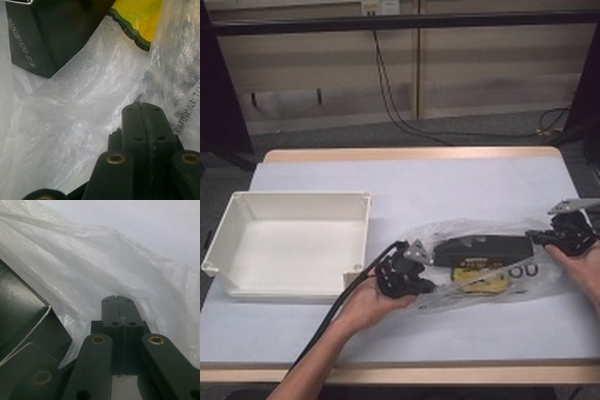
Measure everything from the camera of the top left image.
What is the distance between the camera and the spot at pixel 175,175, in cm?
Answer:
6.6
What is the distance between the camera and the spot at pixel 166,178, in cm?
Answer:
7.2
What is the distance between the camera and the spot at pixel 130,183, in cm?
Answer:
5.9
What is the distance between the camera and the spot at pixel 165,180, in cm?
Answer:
7.2
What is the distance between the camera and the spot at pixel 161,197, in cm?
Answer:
7.2
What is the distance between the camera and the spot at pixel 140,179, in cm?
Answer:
7.4
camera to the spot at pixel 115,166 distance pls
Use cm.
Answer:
6.7
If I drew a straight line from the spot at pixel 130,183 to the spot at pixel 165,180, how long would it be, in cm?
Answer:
1.9
